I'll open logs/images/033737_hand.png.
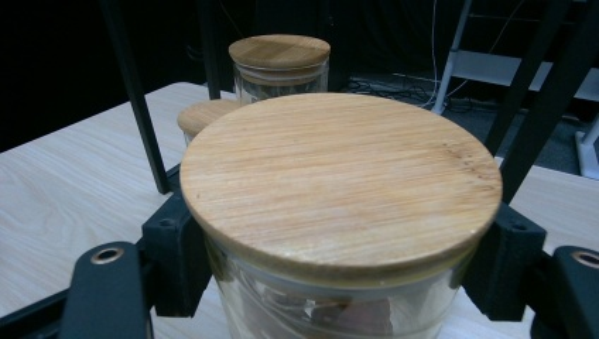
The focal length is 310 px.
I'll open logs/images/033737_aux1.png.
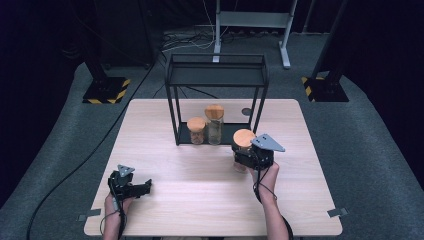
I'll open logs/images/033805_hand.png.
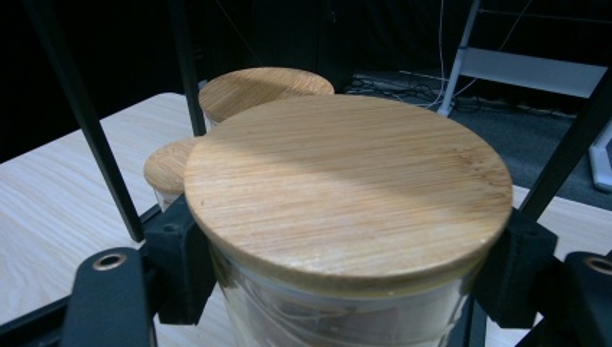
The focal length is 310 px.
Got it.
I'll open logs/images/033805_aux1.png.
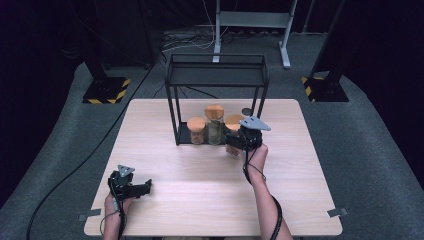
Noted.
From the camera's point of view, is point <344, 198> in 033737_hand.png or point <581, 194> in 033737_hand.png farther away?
point <581, 194> in 033737_hand.png
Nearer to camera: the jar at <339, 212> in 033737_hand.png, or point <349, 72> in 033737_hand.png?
the jar at <339, 212> in 033737_hand.png
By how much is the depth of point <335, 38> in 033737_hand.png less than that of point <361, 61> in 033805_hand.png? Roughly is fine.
16 in
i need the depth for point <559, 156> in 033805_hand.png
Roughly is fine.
about 7 in
